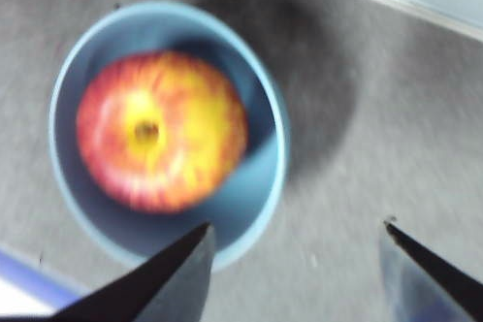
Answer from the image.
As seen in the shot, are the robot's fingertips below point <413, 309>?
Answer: no
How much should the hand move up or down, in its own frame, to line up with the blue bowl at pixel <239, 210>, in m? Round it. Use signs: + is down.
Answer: 0.04
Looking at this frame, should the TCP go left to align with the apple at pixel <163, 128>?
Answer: yes
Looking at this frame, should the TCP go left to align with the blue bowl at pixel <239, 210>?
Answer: yes
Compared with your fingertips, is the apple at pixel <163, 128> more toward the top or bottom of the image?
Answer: top
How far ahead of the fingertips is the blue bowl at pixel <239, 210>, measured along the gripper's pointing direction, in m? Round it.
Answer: 0.08
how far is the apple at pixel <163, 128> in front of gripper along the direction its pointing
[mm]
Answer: 63
